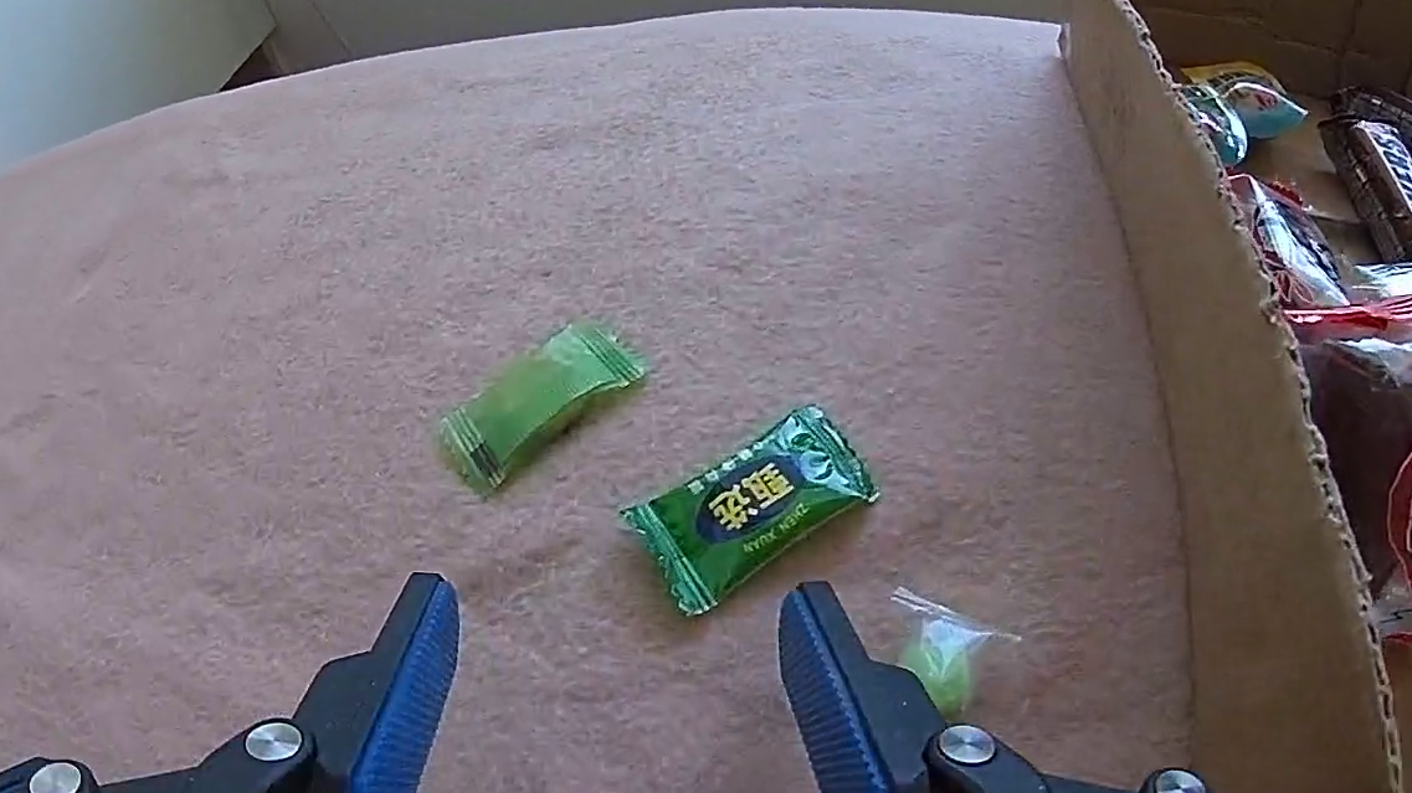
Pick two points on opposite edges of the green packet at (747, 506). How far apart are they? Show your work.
Real size ≈ 4.6 cm
Opposite edges: (658, 564), (847, 441)
Size in pixels = √((847 - 658)² + (564 - 441)²) = 225 px
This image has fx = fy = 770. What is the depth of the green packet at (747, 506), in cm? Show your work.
Distance from the camera = focal length · real size / size in pixels = 770 · 4.6 / 225 = 15.7 cm
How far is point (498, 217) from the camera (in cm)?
21.9
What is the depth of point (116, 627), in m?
0.17
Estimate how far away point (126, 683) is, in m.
0.16
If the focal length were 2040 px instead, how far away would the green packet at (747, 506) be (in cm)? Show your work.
Distance from the camera = focal length · real size / size in pixels = 2040 · 4.6 / 225 = 41.7 cm
